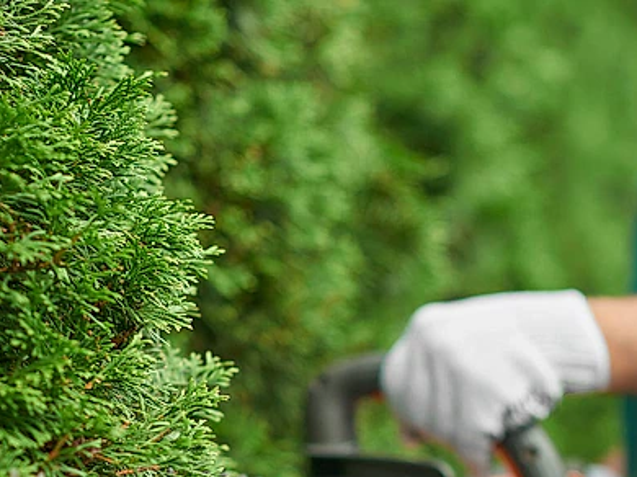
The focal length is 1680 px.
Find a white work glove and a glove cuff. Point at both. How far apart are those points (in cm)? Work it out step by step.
White work glove: pixel (492, 366), depth ≈ 110.4 cm
Glove cuff: pixel (569, 338), depth ≈ 111.8 cm
Offset across the image ≈ 5.6 cm
Depth offset = 111.8 - 110.4 = 1.4 cm
Straight-line distance = sqrt(offset across the image^2 + depth offset^2) = sqrt(5.6^2 + 1.4^2) = 5.8 cm
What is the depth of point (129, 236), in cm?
82.2
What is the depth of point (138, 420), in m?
0.839
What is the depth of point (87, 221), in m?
0.818
